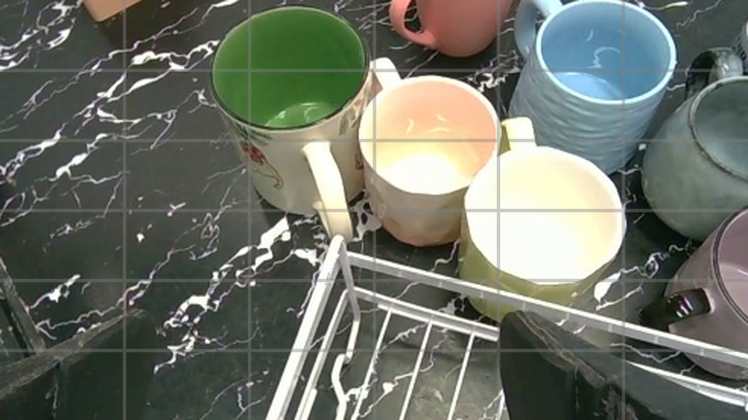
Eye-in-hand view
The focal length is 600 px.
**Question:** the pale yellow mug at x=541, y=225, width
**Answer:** The pale yellow mug at x=541, y=225 is approximately 0.08 m in width.

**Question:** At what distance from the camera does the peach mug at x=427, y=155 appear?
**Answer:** Relative to the camera, the peach mug at x=427, y=155 sits at a depth of 0.42 m.

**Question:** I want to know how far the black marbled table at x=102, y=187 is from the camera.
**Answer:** Seen from the camera, the black marbled table at x=102, y=187 lies at a depth of 0.48 m.

